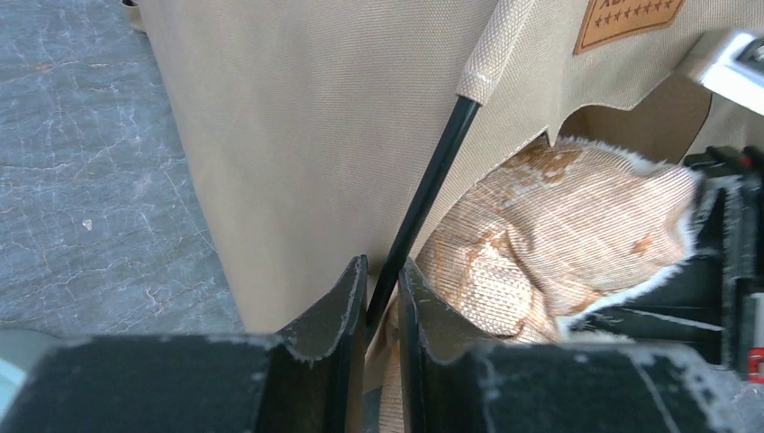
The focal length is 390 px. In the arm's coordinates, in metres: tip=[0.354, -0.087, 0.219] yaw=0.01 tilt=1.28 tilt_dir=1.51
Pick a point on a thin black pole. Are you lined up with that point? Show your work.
Thin black pole: pixel (465, 108)
Spot straight below the gripper: (383, 266)
Offset right in the image ≈ 0.011 m
Offset up in the image ≈ 0.033 m
Image right, in the arm's axes = (cos(yaw), sin(yaw)) = (cos(0.01), sin(0.01)) = (1.000, 0.010)
Image up, in the arm's axes = (-sin(yaw), cos(yaw)) = (-0.010, 1.000)
Move = offset right × image right + offset up × image up = 0.011 × (1.000, 0.010) + 0.033 × (-0.010, 1.000) = (0.011, 0.033) m
Goal = tip + move = (0.354, -0.087) + (0.011, 0.033) = (0.365, -0.054) m
Length of the move = √(0.011² + 0.033²) = 0.035 m
Lined up (within 0.02 m)? 0.035 ≥ 0.02, so no
